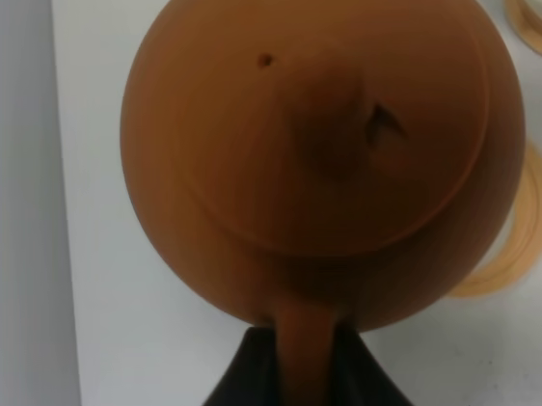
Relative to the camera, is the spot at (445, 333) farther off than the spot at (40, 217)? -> No.
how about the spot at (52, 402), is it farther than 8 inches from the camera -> Yes.
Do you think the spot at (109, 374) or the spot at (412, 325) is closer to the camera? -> The spot at (412, 325).
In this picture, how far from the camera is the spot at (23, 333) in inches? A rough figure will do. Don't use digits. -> Nineteen inches.
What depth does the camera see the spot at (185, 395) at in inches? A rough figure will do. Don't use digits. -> Fifteen inches.
